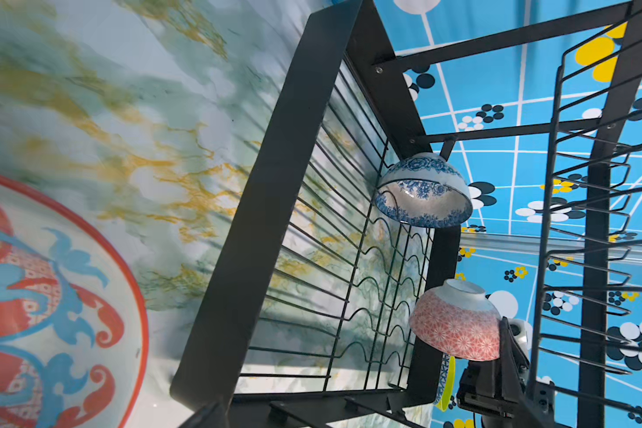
Question: If this image were split down the middle into two tiles, which tile would lack the part of the coral-patterned bowl at [38, 324], left or right?
Answer: right

Question: Does the pink patterned bowl at [453, 319] lie within pixel columns 0 to width / 2?
Answer: no

